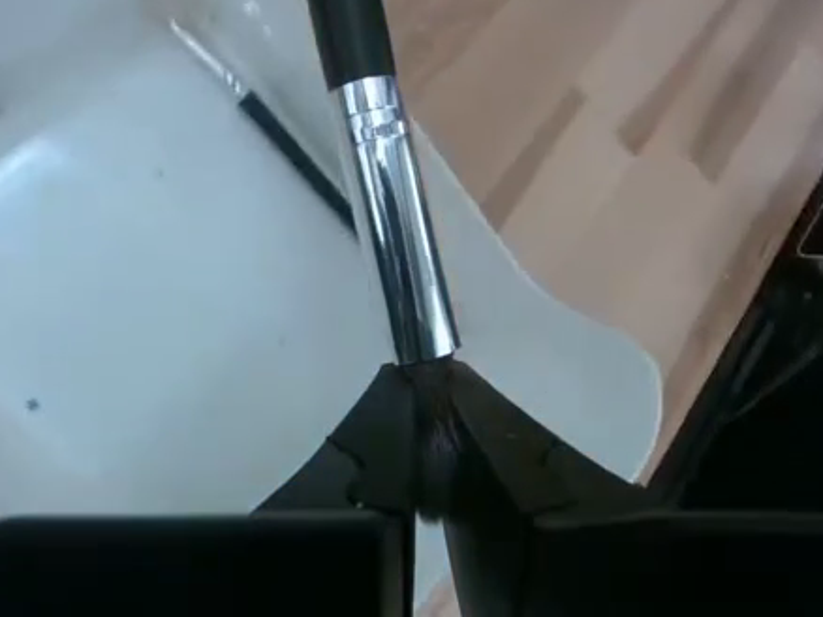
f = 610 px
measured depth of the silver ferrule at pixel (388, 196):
9.4 centimeters.
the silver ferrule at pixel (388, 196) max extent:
4.4 centimeters.
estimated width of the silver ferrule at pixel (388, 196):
1.1 centimeters.
